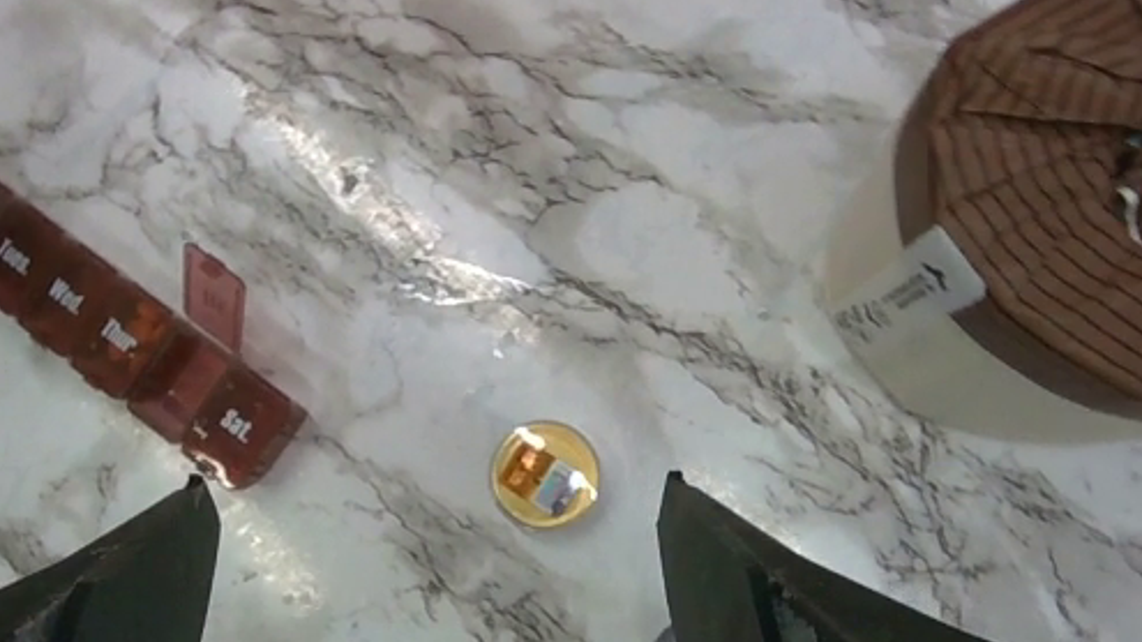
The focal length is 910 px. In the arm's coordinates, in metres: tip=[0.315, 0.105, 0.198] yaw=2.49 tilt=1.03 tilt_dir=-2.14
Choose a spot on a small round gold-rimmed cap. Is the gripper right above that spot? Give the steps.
Small round gold-rimmed cap: at (545, 467)
Going straight down, the gripper lands at: (523, 523)
Error right in the picture: about 0.009 m
Error up in the picture: about 0.019 m
Picture right, in the arm's axes = (cos(yaw), sin(yaw)) = (cos(2.49), sin(2.49)) = (-0.795, 0.606)
Picture up, in the arm's axes = (-sin(yaw), cos(yaw)) = (-0.606, -0.795)
Move = error right * picture right + error up * picture up = 0.009 * (-0.795, 0.606) + 0.019 * (-0.606, -0.795) = (-0.019, -0.010) m
Goal = tip + move = (0.315, 0.105) + (-0.019, -0.010) = (0.296, 0.095) m
Distance to move = sqrt((-0.019)^2 + (-0.010)^2) = 0.021 m
Lined up (within 0.02 m)? 0.021 >= 0.02, so no
